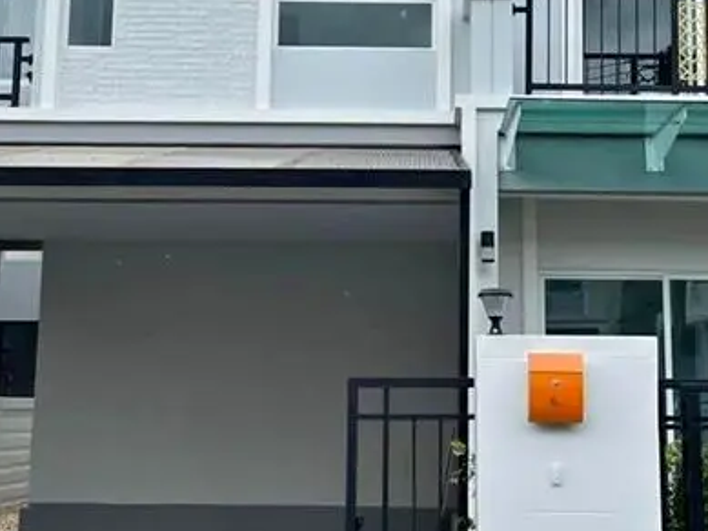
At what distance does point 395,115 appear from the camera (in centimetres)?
933

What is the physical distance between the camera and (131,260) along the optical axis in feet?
40.6

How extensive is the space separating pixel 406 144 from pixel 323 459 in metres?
4.15

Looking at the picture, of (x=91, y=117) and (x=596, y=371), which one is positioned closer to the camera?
(x=596, y=371)

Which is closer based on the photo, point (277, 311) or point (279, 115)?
point (279, 115)

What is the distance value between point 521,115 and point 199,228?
4.20 m

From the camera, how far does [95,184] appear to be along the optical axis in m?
6.93

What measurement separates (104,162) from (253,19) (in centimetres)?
274

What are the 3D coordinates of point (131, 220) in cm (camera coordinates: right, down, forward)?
(-204, -43, 1092)

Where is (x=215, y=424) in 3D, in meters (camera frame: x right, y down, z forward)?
(-1.41, 1.61, 12.28)

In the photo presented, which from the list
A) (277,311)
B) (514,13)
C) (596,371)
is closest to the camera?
(596,371)

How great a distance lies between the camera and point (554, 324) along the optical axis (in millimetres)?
9530

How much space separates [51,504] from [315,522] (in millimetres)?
2678

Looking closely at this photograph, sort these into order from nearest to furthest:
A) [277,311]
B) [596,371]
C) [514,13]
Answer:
[596,371] → [514,13] → [277,311]

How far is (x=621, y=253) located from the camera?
950 cm

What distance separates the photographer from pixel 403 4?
9.67 meters

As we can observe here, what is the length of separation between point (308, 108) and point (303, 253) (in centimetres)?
298

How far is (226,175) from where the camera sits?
6856mm

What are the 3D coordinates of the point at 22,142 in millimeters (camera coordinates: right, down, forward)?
(-2661, -1004, 9510)

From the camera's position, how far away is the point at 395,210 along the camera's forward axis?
9802 millimetres

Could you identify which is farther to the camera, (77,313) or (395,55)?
(77,313)

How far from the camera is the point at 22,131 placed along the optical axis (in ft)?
31.4

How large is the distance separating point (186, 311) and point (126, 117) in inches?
131
